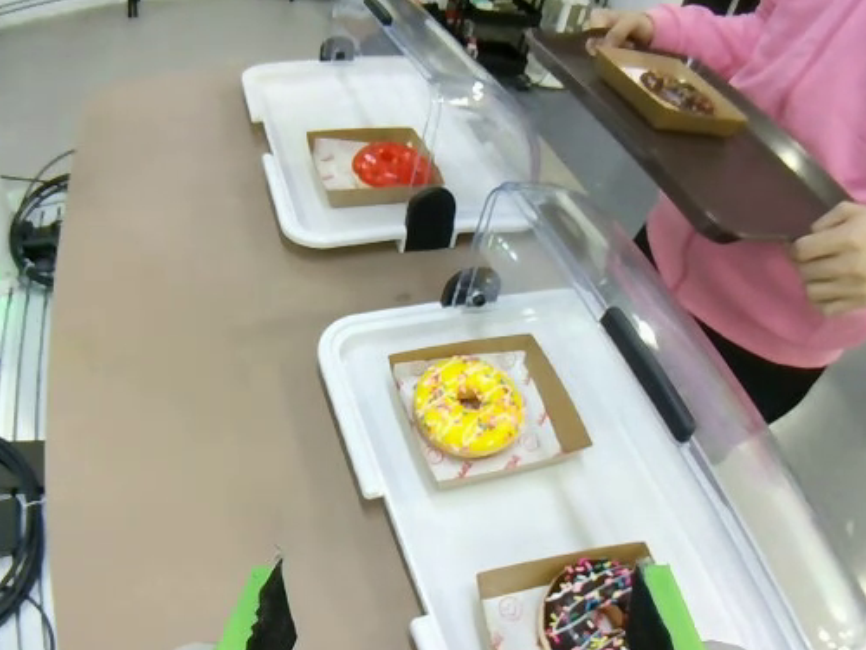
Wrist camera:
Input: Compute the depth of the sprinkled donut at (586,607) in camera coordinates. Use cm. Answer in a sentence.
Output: The sprinkled donut at (586,607) is at a depth of 41.4 centimeters.
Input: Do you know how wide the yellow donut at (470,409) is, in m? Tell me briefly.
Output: The yellow donut at (470,409) is approximately 0.092 meters in width.
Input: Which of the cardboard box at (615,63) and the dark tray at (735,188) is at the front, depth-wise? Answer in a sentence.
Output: Looking at the cardboard box at (615,63) and the dark tray at (735,188), what sits nearer the lens is the dark tray.
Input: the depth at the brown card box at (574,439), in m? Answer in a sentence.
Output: The estimated depth of the brown card box at (574,439) from the camera is 0.518 meters.
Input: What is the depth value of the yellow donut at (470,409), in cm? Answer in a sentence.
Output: Measured from the camera, the yellow donut at (470,409) is 51.0 centimeters away.
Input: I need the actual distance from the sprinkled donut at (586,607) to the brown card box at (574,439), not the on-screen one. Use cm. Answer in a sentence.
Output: Measured point to point, the sprinkled donut at (586,607) and the brown card box at (574,439) are 15.3 centimeters apart.
